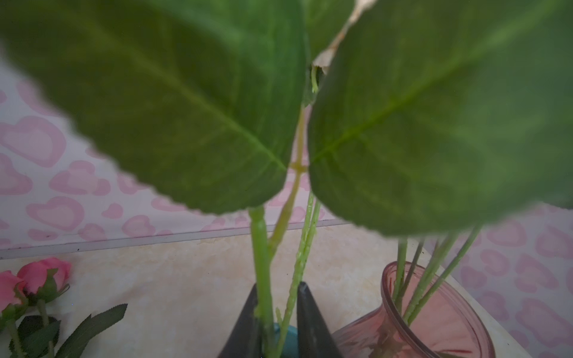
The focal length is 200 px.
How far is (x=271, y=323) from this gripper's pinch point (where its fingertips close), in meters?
0.02

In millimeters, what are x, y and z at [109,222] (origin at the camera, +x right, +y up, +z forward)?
(-335, -80, 396)

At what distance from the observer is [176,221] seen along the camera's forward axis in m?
0.45

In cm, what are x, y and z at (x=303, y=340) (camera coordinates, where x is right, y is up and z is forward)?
(0.8, -5.1, 6.8)

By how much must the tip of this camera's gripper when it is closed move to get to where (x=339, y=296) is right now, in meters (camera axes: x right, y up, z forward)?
(0.128, -0.180, 0.326)

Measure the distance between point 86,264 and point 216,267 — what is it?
0.22 meters

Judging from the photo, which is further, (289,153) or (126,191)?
(126,191)

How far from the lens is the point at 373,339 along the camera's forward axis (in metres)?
0.23

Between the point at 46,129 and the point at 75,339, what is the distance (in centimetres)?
27.2

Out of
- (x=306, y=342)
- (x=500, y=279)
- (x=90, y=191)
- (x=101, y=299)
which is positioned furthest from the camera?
(x=500, y=279)

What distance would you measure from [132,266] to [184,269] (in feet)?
0.30

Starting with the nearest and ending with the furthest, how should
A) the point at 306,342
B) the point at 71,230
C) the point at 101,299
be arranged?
the point at 306,342
the point at 101,299
the point at 71,230

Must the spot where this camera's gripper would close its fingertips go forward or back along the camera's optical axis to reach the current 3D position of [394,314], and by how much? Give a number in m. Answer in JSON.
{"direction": "forward", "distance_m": 0.089}

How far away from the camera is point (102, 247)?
387mm

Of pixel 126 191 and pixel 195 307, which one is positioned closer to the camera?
pixel 195 307

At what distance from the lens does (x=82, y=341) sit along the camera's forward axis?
0.25 metres

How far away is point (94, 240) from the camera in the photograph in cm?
39.9

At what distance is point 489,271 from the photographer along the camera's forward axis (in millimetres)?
525

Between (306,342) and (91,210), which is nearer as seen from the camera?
(306,342)

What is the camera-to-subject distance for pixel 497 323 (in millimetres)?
464

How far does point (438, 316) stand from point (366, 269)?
11.40 inches

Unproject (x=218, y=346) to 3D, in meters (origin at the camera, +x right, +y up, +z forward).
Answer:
(-0.092, -0.240, 0.307)

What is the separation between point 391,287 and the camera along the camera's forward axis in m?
0.22

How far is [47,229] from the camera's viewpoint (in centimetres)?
36.3

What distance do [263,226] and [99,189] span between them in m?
0.42

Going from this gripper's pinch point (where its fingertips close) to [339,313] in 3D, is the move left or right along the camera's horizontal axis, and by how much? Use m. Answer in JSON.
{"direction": "right", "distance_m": 0.120}

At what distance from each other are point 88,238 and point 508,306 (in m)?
0.97
